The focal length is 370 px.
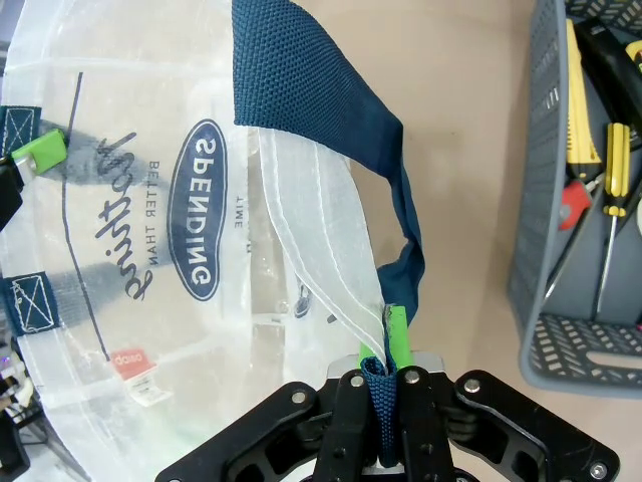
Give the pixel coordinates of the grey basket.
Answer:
[542,181]

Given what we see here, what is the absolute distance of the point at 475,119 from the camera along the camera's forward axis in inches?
11.36

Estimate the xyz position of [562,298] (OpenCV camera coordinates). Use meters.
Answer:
(0.219, 0.041, 0.272)

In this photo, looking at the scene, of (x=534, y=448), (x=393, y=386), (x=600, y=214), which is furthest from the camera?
(x=600, y=214)

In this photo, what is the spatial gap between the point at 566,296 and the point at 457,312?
0.103 meters

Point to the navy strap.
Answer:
(310, 80)

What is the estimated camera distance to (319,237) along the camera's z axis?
0.109 m

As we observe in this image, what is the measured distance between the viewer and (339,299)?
0.375ft

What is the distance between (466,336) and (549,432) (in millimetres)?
251

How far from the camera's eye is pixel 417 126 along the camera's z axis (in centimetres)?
30.8

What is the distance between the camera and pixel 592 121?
0.238m

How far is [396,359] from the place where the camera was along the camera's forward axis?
11.9cm

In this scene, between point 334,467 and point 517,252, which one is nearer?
point 334,467

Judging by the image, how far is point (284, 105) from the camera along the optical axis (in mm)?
93

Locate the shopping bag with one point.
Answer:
[119, 101]

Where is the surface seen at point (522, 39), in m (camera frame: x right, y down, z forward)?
(0.192, -0.197, 0.261)

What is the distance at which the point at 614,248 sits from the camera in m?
0.250

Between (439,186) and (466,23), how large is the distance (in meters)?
0.164

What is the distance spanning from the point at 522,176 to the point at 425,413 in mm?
269

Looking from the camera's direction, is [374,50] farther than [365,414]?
Yes
